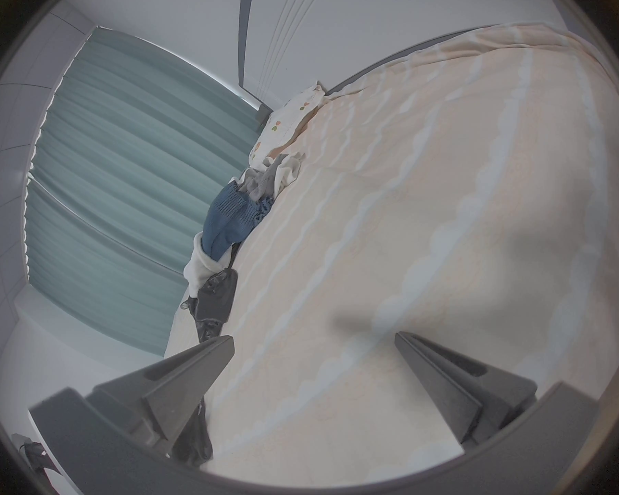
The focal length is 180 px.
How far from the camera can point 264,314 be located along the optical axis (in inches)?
8.38

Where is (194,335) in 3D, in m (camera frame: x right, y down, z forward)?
(-0.362, 0.278, 0.463)

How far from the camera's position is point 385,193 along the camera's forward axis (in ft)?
0.490

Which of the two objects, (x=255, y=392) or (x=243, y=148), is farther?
(x=243, y=148)

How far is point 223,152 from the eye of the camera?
131.1cm

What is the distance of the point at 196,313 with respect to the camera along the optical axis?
306 mm

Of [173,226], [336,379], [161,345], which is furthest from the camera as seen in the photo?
[161,345]

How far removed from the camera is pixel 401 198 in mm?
133

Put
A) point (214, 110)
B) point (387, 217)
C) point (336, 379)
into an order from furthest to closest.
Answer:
point (214, 110), point (387, 217), point (336, 379)

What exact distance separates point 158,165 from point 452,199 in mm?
1828

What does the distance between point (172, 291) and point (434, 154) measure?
227.1 cm

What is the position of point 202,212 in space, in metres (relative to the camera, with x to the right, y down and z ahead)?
(-0.966, -0.322, 1.447)

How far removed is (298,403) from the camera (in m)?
0.111

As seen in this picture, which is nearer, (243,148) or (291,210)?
(291,210)

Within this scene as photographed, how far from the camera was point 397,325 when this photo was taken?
93 millimetres

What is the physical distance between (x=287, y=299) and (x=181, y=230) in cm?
172.2

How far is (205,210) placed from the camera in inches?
56.85

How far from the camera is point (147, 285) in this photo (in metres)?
1.470

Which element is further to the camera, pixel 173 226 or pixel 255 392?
pixel 173 226

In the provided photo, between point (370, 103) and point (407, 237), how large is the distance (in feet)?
0.985

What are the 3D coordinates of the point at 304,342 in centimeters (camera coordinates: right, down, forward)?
(-0.4, 8.1, 14.1)

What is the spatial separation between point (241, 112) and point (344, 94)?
1.256 meters

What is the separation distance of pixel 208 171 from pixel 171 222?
1.910ft
